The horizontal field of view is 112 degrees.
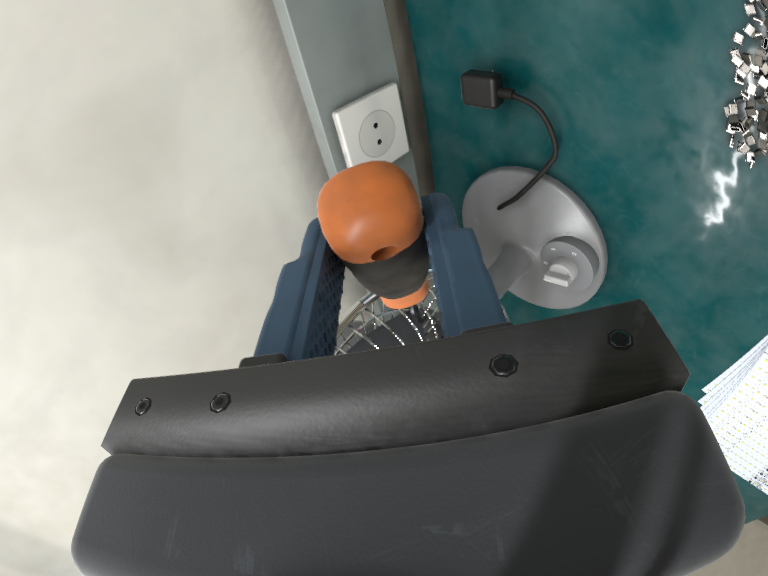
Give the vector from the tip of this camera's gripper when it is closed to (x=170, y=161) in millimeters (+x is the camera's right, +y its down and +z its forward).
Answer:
(-186, -87, 144)

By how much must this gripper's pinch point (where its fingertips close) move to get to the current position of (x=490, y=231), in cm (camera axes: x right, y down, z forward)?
(13.5, -4.7, 32.6)

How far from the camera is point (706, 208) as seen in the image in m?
0.27

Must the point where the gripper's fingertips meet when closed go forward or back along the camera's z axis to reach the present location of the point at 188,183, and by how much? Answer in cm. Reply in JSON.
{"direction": "forward", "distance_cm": 16.6}

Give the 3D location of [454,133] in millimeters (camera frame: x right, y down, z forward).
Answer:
(87, -191, 453)

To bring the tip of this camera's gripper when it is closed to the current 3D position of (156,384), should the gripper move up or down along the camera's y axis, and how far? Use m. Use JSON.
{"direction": "down", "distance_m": 0.045}

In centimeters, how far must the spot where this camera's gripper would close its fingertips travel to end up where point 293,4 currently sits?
24.4

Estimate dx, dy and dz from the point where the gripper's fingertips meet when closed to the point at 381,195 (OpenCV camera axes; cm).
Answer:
(0.0, -0.3, -4.0)

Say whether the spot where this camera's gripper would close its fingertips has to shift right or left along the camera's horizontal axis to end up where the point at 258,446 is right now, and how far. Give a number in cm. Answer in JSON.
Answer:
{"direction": "left", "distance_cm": 1.9}

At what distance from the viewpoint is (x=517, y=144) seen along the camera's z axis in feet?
1.30

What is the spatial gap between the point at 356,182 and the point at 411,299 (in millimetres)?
88

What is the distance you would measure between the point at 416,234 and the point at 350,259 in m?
0.02

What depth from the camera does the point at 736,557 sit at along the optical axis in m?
1.00

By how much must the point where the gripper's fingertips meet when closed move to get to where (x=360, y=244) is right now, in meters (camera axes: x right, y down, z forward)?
(-0.006, 0.011, -0.038)

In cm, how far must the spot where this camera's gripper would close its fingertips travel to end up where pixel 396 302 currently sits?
5.0

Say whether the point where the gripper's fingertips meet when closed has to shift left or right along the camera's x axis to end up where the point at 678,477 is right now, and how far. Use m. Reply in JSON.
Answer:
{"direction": "right", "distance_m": 0.038}

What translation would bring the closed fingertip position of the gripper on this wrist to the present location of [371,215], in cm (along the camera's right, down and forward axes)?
(-0.3, 0.3, -4.1)

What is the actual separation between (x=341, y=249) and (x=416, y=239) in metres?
0.02

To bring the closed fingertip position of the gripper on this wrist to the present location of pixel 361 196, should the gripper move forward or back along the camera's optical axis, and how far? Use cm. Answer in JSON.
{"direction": "back", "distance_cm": 3.9}

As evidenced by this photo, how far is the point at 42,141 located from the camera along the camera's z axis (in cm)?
20.3
